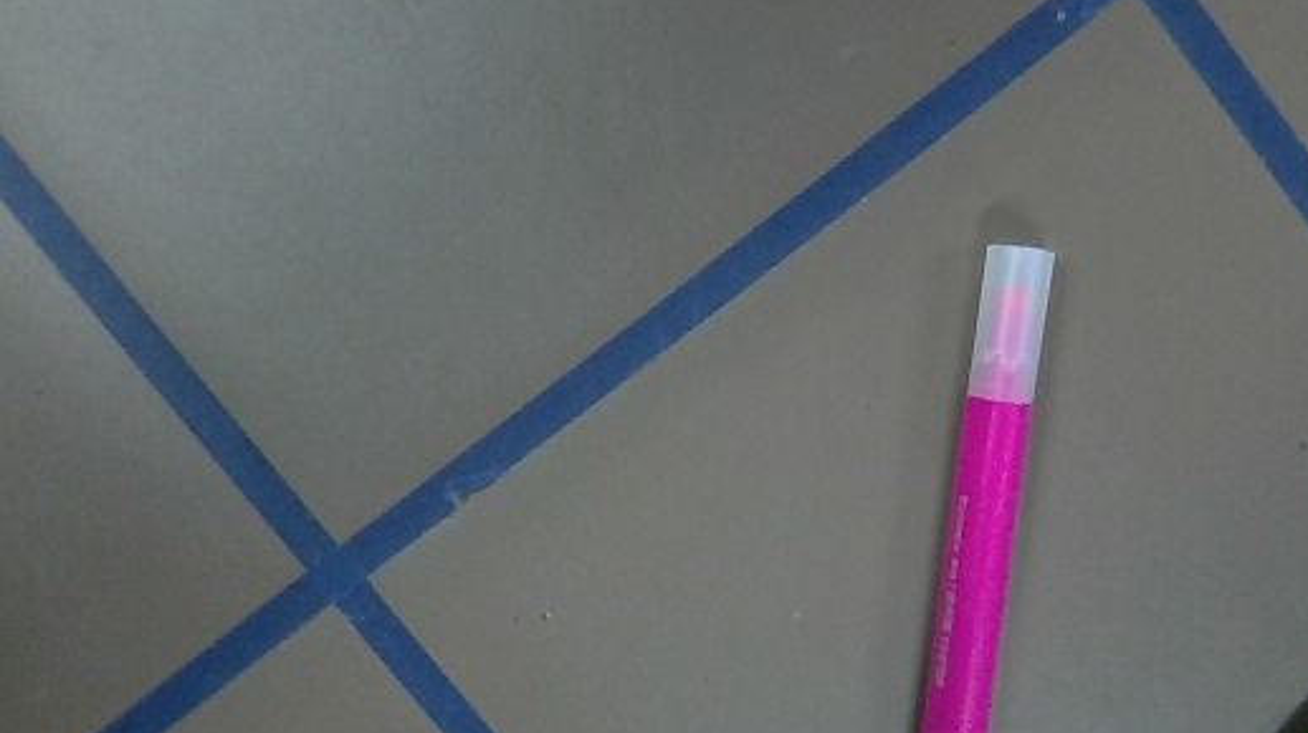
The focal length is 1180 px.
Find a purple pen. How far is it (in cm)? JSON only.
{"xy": [980, 529], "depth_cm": 25.9}
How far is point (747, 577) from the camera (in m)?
0.267
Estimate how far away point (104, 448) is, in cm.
26.8
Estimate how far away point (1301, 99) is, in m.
0.253
